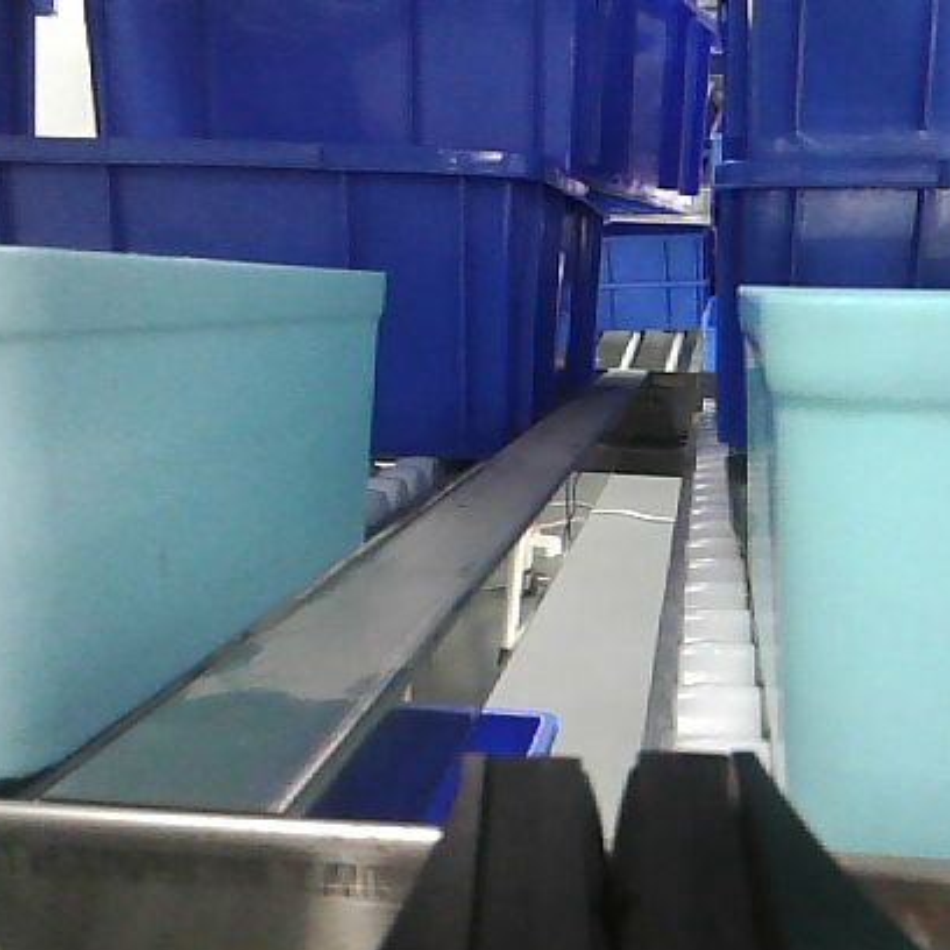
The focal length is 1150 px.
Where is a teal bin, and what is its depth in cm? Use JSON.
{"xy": [115, 448], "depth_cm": 27.9}
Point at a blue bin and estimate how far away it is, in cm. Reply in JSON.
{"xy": [480, 243], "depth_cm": 61.8}
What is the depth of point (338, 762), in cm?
26.1
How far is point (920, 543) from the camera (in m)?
0.225
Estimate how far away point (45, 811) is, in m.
0.209
